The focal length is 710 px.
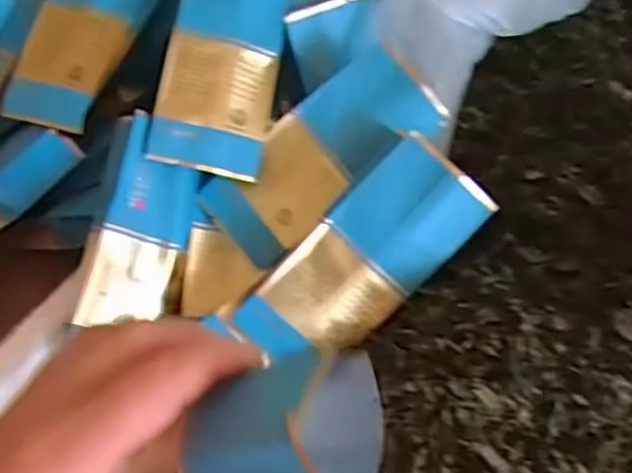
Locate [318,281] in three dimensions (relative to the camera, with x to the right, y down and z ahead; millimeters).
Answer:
(1, 22, 341)

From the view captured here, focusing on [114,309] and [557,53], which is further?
[557,53]

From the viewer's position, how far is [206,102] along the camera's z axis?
358 millimetres

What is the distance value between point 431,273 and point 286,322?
0.075 metres

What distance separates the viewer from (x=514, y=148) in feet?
1.290

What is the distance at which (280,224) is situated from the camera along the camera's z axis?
368 mm

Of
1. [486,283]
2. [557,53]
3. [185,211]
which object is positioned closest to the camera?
[486,283]

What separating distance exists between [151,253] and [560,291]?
19.5 cm

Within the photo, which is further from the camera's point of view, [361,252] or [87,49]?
[87,49]

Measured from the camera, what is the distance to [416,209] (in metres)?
0.337

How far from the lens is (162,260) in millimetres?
357

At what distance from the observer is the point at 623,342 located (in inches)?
11.18

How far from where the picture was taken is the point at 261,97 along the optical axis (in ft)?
1.209

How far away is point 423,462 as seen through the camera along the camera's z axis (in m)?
0.304

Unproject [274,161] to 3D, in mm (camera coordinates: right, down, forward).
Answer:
(-21, -39, 368)

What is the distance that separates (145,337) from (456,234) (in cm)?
16.3

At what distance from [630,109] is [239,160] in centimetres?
21.7

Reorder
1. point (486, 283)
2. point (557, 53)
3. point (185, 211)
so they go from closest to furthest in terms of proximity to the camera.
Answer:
point (486, 283)
point (185, 211)
point (557, 53)

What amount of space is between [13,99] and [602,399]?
1.081ft

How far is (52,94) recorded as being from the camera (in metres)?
0.375

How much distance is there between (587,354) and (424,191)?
10.3cm

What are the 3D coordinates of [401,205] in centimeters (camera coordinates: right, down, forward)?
(4.1, -1.5, 33.7)

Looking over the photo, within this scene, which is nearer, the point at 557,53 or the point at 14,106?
the point at 14,106
